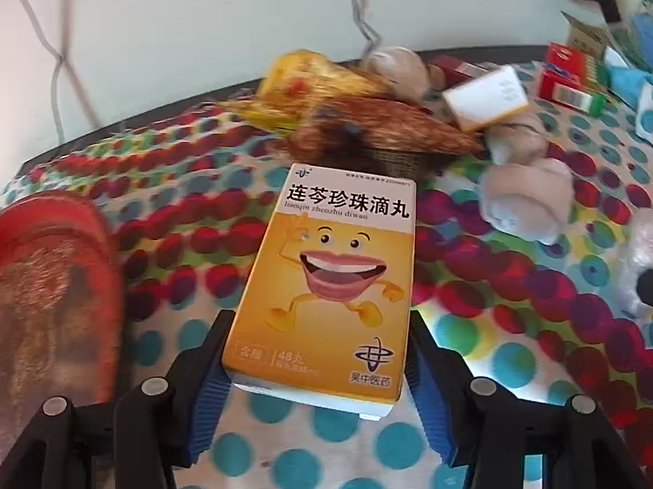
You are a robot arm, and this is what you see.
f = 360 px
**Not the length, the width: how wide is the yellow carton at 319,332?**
It's about 5.1 cm across.

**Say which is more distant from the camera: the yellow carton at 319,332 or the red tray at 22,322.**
The red tray is further away.

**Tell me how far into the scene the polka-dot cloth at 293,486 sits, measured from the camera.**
13.8 cm, roughly.

